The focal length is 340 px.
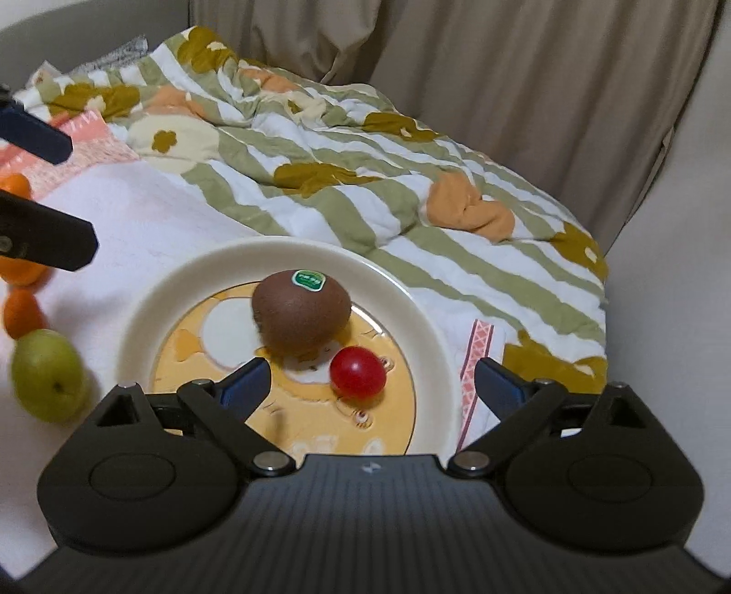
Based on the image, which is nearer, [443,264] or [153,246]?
[153,246]

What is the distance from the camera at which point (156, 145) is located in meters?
0.628

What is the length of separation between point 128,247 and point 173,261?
0.049m

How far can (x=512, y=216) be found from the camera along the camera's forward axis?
0.737m

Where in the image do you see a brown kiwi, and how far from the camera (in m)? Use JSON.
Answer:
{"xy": [300, 314], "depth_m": 0.188}

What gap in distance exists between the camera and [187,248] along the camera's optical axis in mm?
249

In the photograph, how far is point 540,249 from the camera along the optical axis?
0.722 meters

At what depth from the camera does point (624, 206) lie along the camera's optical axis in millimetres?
905

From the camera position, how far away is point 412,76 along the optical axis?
110.9 cm

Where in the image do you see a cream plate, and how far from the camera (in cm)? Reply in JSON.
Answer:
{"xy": [151, 292], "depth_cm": 17.7}

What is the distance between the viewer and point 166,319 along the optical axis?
7.38 inches

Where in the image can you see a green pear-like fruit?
(48, 373)

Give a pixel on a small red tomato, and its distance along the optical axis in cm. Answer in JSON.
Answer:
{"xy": [358, 370], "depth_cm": 18.7}

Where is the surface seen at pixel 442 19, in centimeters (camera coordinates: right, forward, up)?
(25.7, 92.1, 92.7)

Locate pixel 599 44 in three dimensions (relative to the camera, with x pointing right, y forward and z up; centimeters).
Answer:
(75.3, 70.8, 77.5)

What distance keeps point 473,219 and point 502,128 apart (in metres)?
0.609

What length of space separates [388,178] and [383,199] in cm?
8.6

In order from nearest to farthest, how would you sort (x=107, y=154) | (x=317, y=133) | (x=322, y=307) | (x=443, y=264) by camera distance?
(x=322, y=307) < (x=107, y=154) < (x=443, y=264) < (x=317, y=133)

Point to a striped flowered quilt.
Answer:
(365,182)

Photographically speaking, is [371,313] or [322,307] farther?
[371,313]

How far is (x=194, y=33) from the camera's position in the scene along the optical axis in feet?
2.763

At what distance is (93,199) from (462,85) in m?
1.193
